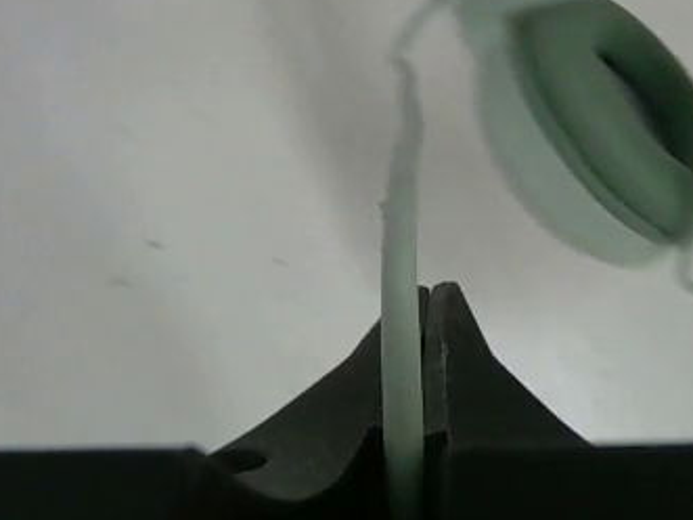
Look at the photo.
Measured from the camera, the surface at column 68, row 214 is 48 cm away.
Between the surface at column 365, row 414 and the surface at column 486, row 187, the one lying at greater depth is the surface at column 486, row 187.
Along the camera's viewing axis, the surface at column 277, row 105 is 49 cm out.
